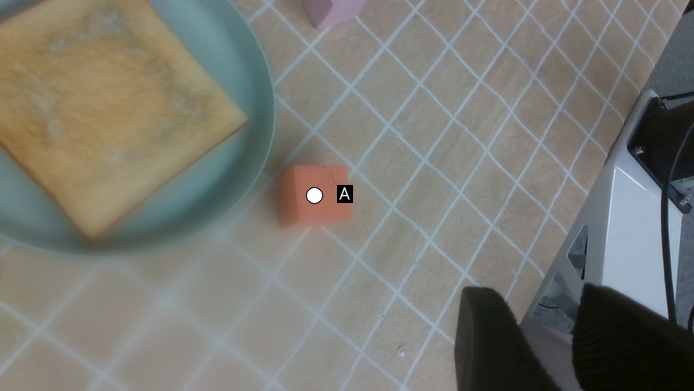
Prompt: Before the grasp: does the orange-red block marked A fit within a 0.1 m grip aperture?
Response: yes

